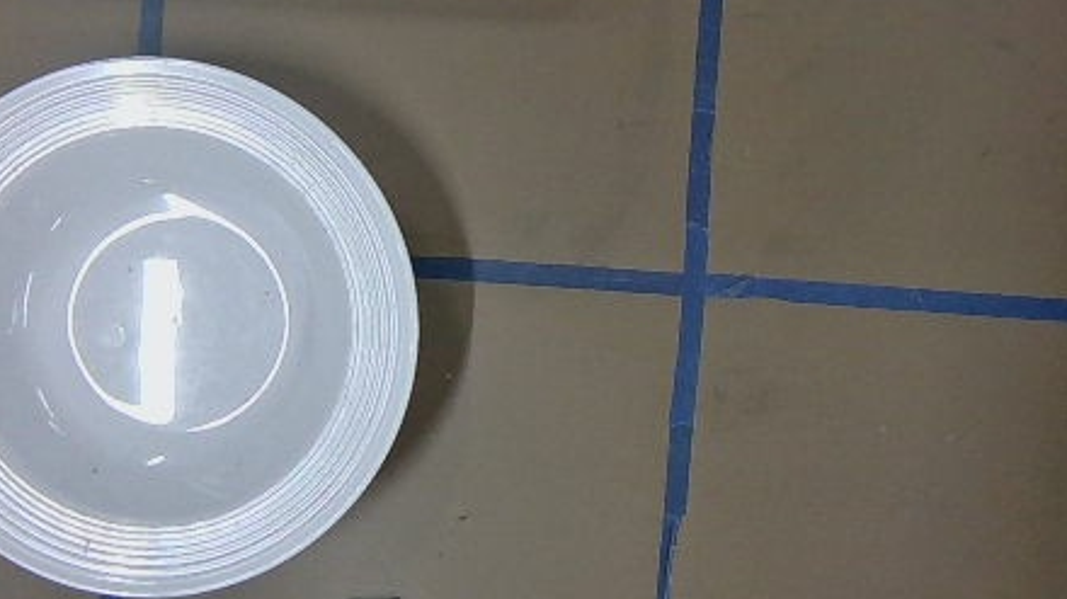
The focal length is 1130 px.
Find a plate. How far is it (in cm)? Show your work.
Position in the image: (149, 326)
Edge pixels: (146, 59), (146, 595)
Size in pixels = 595 - 59 = 536 px
True size ≈ 22.1 cm
Distance from the camera = focal length * true size / size in pixels = 1130 * 22.1 / 536 = 46.6 cm
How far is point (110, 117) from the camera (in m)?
0.46
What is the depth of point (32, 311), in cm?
48.3
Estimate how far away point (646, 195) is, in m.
0.50
